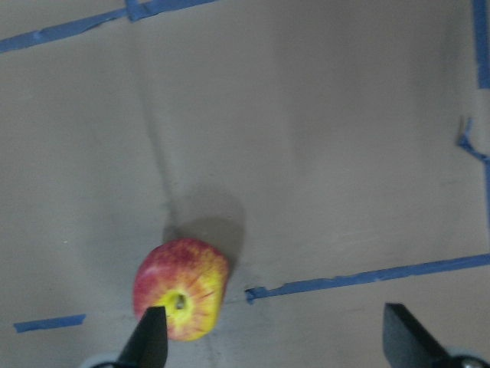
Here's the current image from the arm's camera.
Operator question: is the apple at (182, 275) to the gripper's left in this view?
Yes.
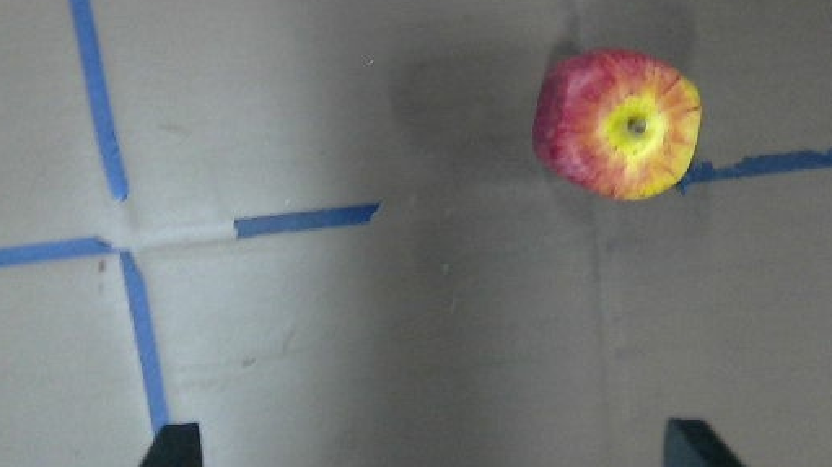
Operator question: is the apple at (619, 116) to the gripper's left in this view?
No.
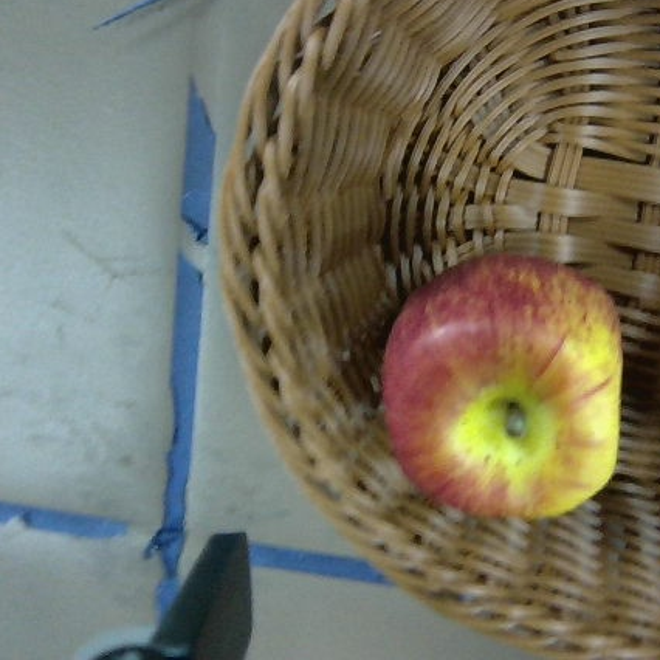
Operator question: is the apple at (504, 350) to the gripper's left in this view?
No.
